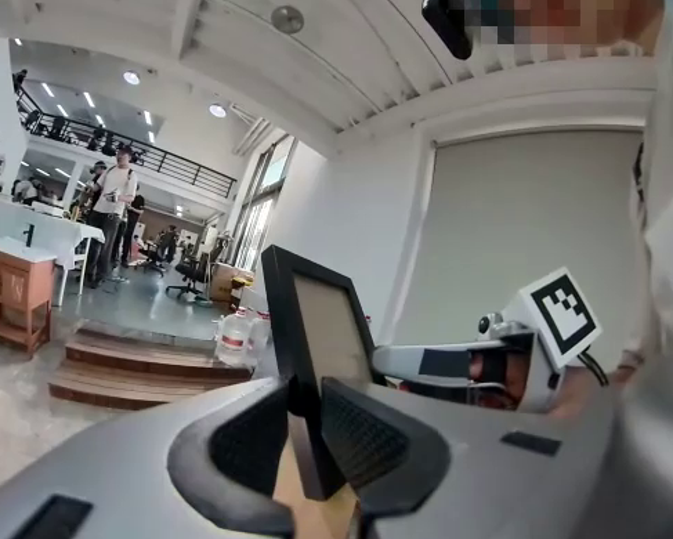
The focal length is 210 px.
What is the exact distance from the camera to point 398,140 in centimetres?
176.1

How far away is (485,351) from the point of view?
13.6cm

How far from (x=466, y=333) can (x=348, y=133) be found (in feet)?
7.555

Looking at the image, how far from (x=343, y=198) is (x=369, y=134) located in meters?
0.728

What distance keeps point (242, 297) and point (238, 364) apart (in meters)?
1.426

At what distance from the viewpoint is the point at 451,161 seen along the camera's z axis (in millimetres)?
1582

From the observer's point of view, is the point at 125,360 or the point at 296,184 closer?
the point at 125,360

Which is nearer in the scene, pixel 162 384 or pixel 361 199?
pixel 162 384

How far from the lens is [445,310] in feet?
4.521

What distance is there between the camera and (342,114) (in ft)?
6.562

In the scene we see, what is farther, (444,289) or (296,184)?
(296,184)

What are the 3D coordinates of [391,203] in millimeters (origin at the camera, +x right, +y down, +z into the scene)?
(457, -534, 1670)

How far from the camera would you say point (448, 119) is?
142.6 centimetres

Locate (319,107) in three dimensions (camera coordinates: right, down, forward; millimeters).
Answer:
(-128, -1762, 1939)

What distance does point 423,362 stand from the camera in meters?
0.150

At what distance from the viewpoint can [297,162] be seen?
3.199m

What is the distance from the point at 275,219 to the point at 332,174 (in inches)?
51.78

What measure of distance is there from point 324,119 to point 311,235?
1.380 m

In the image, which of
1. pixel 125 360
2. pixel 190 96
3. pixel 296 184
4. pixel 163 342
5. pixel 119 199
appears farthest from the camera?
pixel 190 96

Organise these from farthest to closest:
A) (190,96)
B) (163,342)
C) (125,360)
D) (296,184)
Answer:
(190,96) → (296,184) → (163,342) → (125,360)

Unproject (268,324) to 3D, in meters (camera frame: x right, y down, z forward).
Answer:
(-0.632, 0.520, 1.859)

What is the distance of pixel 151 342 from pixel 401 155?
2789 mm

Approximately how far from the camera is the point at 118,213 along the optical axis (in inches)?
68.71
